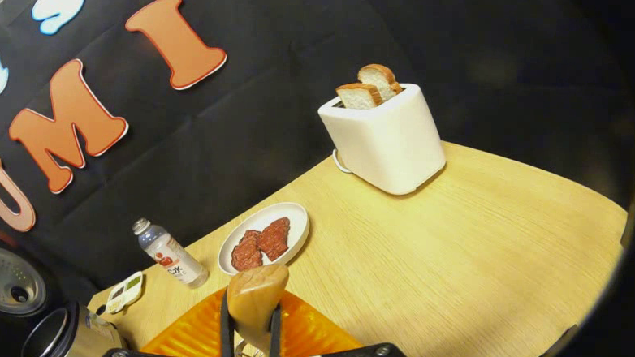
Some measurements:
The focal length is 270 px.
Looking through the camera, the spot at pixel (190,290) is about 45.4 centimetres away.
The spot at pixel (386,32) is at a depth of 66.5 centimetres.
Of the pair the spot at pixel (365,291) and the spot at pixel (244,209), the one farther out is the spot at pixel (244,209).
